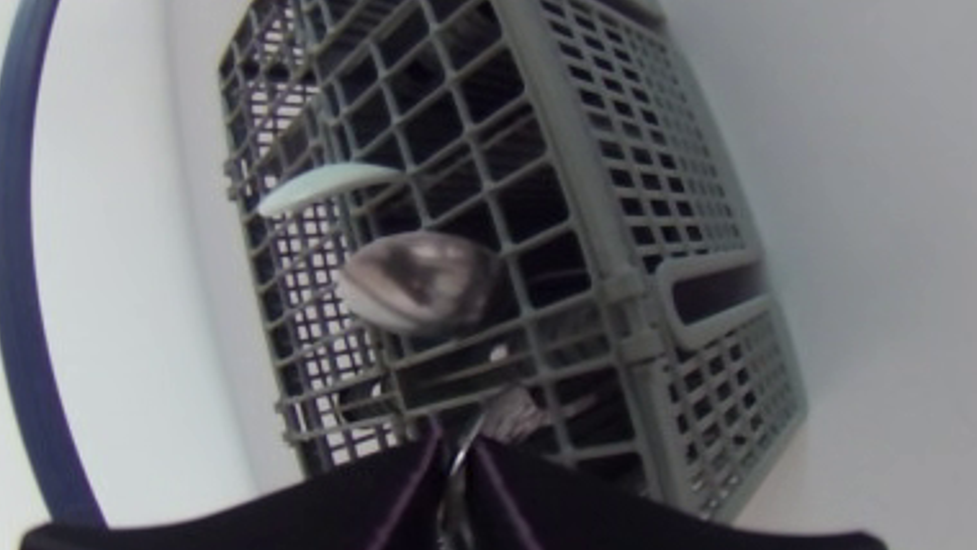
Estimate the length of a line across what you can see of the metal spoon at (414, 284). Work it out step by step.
Physical span ≈ 2.2 cm
Opposite edges: (403, 332), (428, 232)
Span in pixels = √((428 - 403)² + (332 - 232)²) = 103 px
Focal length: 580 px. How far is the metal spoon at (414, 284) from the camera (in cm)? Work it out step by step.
Distance = focal length × physical span / span in pixels = 580 × 2.2 / 103 = 12.4 cm
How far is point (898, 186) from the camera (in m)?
0.15
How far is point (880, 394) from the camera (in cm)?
16.3
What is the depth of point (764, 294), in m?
0.18
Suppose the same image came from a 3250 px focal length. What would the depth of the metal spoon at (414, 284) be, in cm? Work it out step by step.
Distance = focal length × physical span / span in pixels = 3250 × 2.2 / 103 = 69.4 cm
